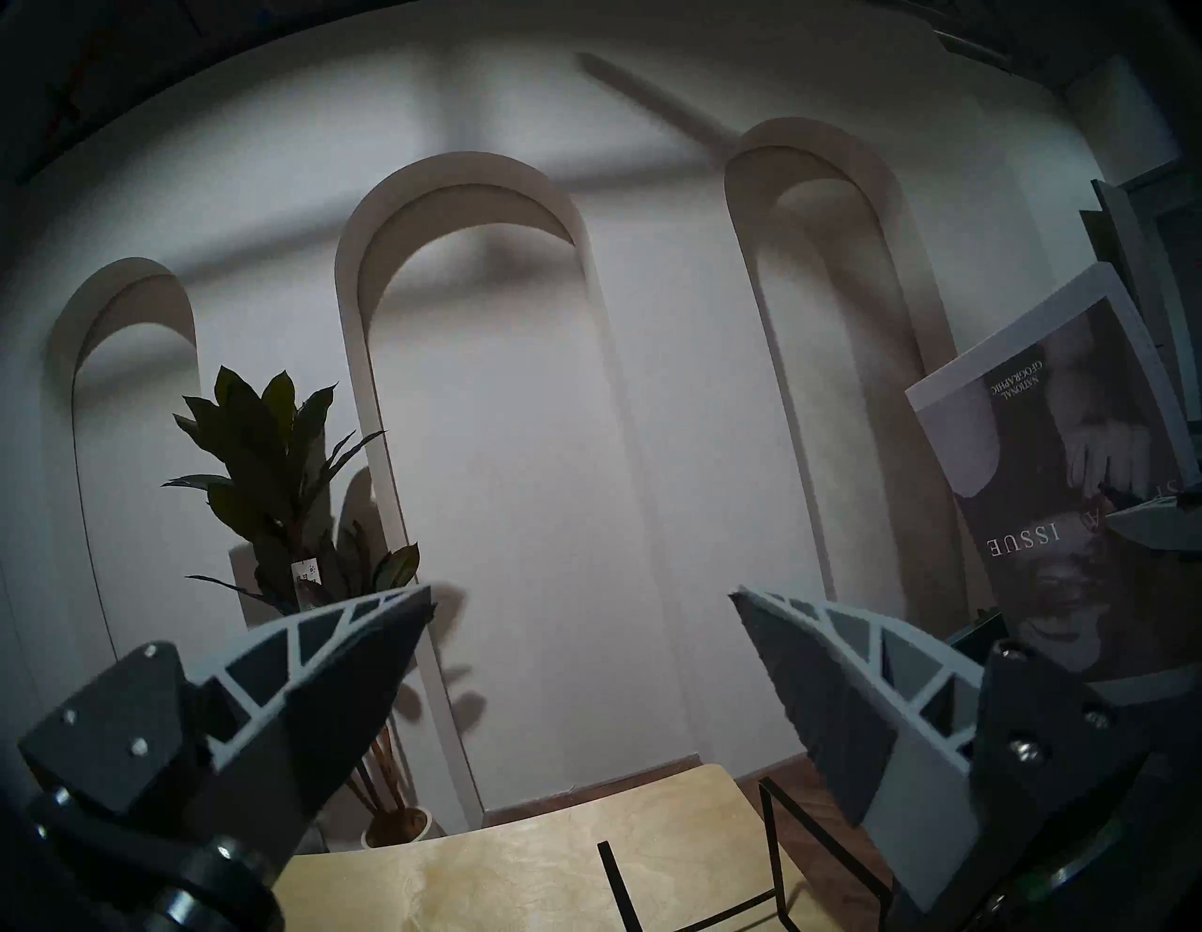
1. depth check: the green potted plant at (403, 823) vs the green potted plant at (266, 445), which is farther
The green potted plant at (403, 823).
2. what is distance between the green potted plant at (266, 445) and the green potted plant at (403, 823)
Roughly 1.124 meters.
